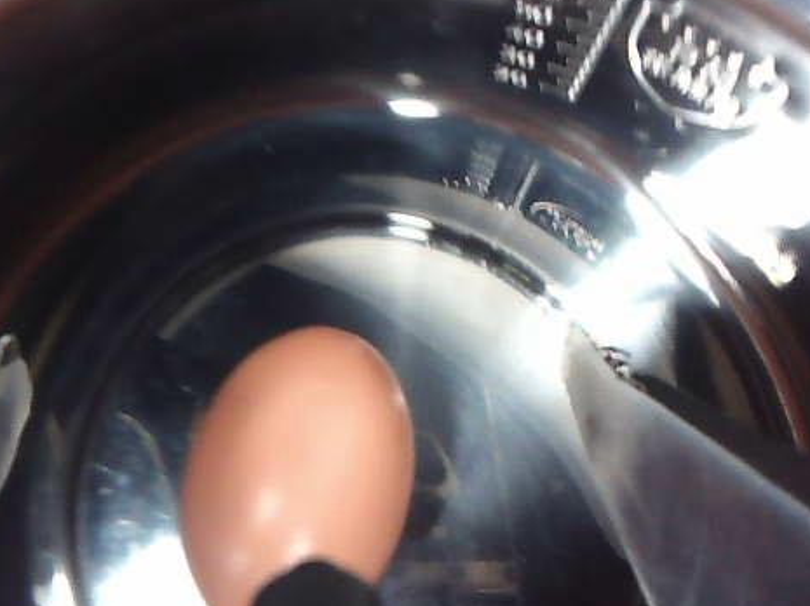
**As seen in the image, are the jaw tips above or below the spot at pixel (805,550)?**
above

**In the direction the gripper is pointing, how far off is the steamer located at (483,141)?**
0.047m

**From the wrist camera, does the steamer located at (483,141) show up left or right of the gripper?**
right

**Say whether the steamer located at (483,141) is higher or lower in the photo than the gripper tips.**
higher

